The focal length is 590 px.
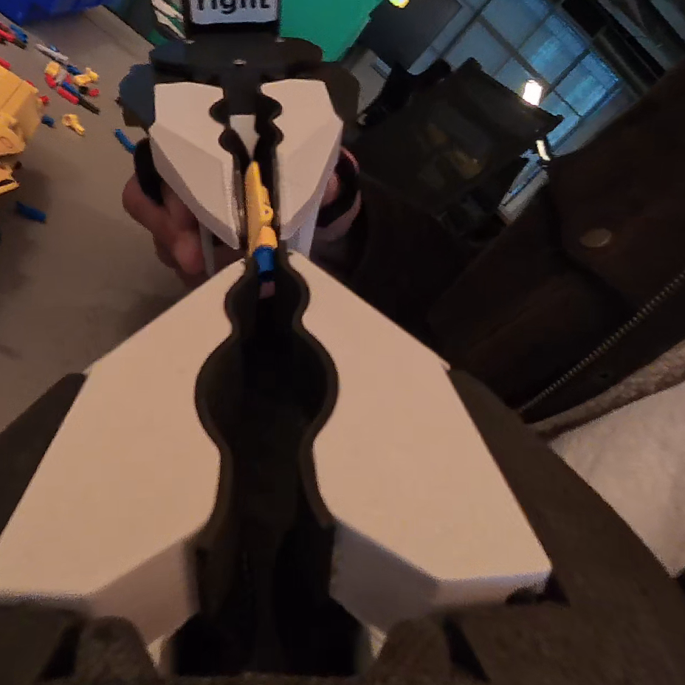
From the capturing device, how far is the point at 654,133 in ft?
1.09

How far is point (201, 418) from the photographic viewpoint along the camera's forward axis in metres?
0.09

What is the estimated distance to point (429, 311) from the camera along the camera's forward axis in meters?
0.38

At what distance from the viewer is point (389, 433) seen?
0.09m

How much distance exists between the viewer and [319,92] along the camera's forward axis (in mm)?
218

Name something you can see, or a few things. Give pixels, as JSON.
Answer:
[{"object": "blue pin", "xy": [267, 258]}]

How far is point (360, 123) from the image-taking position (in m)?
4.18

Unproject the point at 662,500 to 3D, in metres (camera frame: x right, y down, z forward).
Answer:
(0.125, 0.062, 0.260)

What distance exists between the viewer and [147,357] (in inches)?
3.74

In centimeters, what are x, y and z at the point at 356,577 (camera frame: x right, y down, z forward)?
(0.1, 2.7, 7.2)

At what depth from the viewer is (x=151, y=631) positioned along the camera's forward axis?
0.228ft
